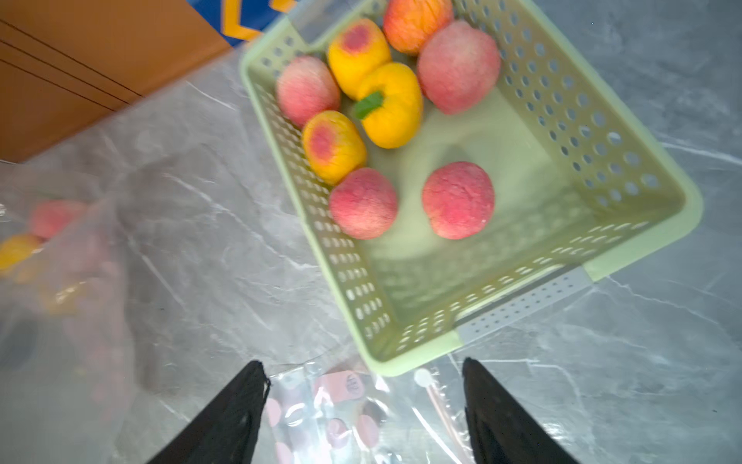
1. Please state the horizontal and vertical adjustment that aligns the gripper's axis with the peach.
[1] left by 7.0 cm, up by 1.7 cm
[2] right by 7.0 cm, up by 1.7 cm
2
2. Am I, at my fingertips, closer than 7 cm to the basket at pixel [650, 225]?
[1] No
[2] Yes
1
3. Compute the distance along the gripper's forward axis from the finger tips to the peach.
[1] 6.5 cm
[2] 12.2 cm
2
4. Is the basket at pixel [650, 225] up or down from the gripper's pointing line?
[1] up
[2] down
1
